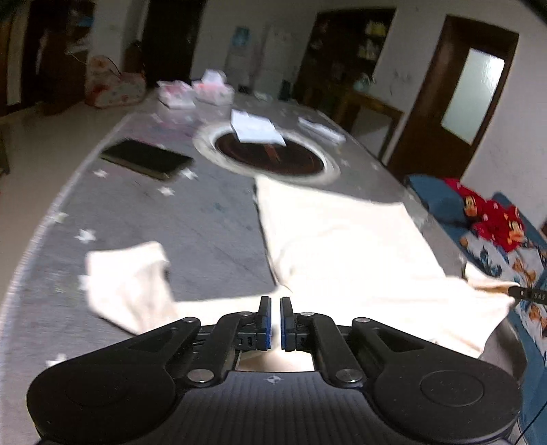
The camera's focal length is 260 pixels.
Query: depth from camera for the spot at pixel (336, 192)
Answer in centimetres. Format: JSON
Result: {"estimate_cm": 41.9}
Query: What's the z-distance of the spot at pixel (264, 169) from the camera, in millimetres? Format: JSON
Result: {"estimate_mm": 419}
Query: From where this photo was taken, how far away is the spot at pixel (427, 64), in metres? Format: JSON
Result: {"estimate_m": 1.828}
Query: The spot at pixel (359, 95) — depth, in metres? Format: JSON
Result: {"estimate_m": 1.961}
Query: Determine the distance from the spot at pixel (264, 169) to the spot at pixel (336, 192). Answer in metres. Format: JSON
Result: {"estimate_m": 0.129}
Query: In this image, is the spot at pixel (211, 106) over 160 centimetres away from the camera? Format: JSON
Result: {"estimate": false}
